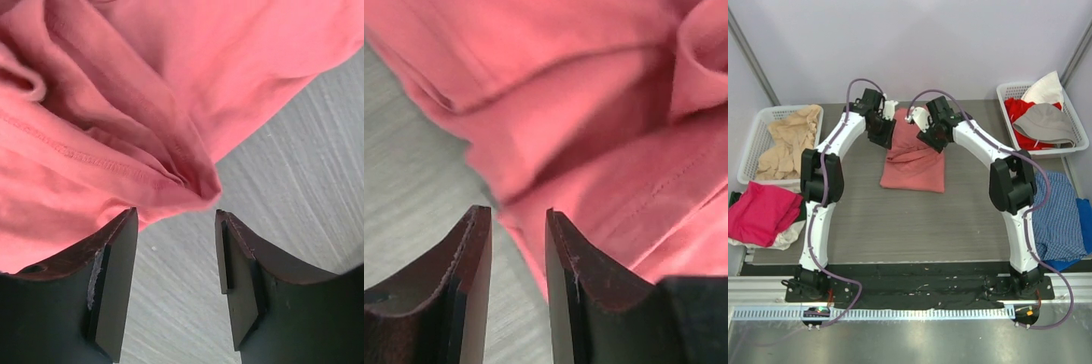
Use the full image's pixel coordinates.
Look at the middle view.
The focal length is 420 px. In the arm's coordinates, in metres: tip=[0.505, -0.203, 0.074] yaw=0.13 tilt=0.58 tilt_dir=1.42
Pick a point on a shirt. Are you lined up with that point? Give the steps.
Shirt: pixel (633, 66)
Going straight down, the gripper lands at: (504, 185)
Error right in the picture ~ 0.055 m
Error up in the picture ~ 0.048 m
Picture right, in the arm's axes = (cos(yaw), sin(yaw)) = (cos(0.13), sin(0.13)) = (0.992, 0.130)
Picture up, in the arm's axes = (-sin(yaw), cos(yaw)) = (-0.130, 0.992)
Move = error right * picture right + error up * picture up = 0.055 * (0.992, 0.130) + 0.048 * (-0.130, 0.992) = (0.048, 0.055) m
New position = tip + move = (0.505, -0.203) + (0.048, 0.055) = (0.553, -0.148) m
Distance to move = sqrt(0.048**2 + 0.055**2) = 0.073 m
Lined up (within 0.02 m)? 0.073 >= 0.02, so no
